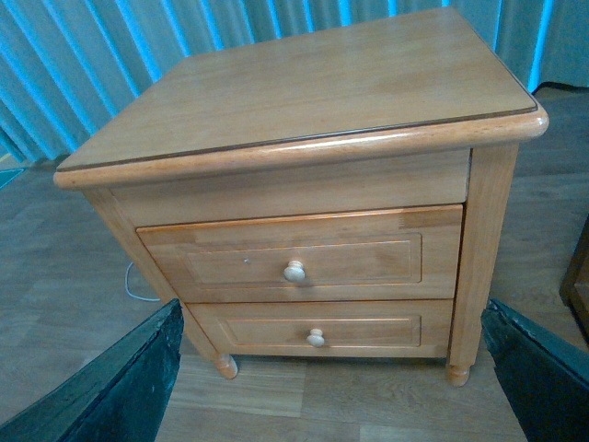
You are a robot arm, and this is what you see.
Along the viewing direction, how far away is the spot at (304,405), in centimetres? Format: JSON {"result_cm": 64.9}
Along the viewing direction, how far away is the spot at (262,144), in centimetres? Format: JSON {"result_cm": 33.9}
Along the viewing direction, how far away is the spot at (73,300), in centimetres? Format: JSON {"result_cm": 100.2}
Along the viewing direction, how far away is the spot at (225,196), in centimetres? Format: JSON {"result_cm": 39.0}
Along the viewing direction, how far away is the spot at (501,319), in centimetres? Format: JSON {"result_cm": 9.2}
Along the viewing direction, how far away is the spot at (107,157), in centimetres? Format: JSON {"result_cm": 39.1}
